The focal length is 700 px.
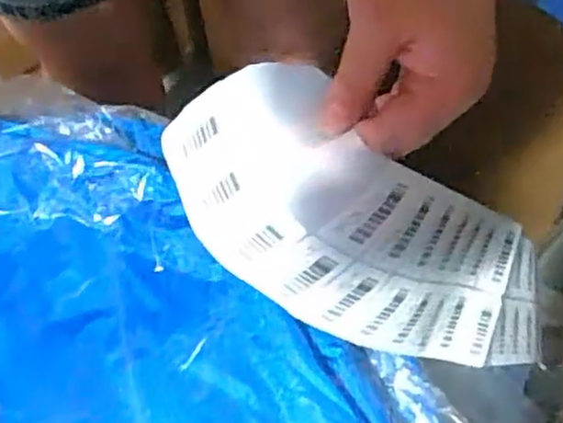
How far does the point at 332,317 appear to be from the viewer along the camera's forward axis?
376 mm

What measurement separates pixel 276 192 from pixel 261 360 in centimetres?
12.9

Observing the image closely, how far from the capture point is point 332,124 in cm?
30.5

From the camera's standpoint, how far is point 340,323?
38.1cm

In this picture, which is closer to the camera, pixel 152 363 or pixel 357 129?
pixel 357 129

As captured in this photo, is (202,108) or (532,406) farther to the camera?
(532,406)

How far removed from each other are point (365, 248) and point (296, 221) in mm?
40

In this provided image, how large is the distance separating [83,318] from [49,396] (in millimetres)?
50

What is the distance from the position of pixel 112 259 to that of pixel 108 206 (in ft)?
0.115

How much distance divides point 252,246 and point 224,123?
6.1 centimetres

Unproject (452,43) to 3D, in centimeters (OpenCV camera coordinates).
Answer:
(7.0, -6.8, 28.4)

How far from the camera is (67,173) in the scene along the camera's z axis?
17.94 inches

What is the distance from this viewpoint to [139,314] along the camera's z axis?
1.427 ft

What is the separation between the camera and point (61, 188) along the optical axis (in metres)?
0.458

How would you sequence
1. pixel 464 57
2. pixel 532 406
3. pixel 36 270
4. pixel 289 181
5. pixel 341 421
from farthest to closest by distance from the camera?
pixel 532 406
pixel 36 270
pixel 341 421
pixel 289 181
pixel 464 57

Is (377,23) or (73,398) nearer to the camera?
(377,23)

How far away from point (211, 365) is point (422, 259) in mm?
137

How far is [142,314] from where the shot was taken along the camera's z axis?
17.09 inches

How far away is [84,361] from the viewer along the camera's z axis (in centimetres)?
42.1

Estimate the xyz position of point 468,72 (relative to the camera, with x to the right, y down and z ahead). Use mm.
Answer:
(77, -57, 286)

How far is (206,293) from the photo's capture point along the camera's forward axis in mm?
434

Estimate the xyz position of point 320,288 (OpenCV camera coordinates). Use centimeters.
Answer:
(2.0, 3.9, 35.6)

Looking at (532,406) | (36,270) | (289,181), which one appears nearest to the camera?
(289,181)
